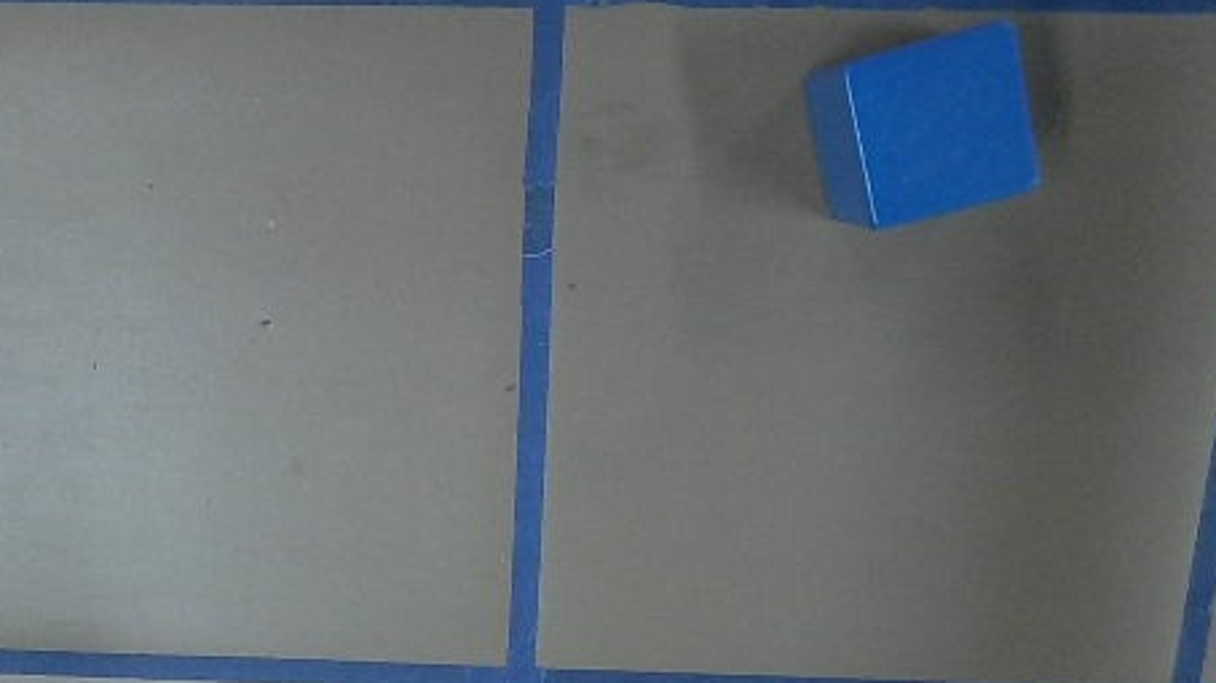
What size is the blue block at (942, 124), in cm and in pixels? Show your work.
Actual size ≈ 6.2 cm
Opposite edges: (816, 156), (1027, 104)
Apparent size = √((1027 - 816)² + (156 - 104)²) = 217 px
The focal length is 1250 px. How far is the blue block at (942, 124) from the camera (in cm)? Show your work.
Distance from the camera = focal length · actual size / apparent size = 1250 · 6.2 / 217 = 35.7 cm
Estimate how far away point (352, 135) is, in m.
0.415
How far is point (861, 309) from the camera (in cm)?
42.0
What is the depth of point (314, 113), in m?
0.414
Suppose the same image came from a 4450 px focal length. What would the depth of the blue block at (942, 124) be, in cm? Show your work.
Distance from the camera = focal length · actual size / apparent size = 4450 · 6.2 / 217 = 127.1 cm
